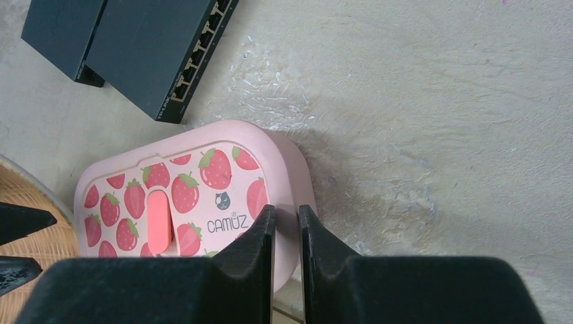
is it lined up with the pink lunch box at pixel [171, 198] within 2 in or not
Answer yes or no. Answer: no
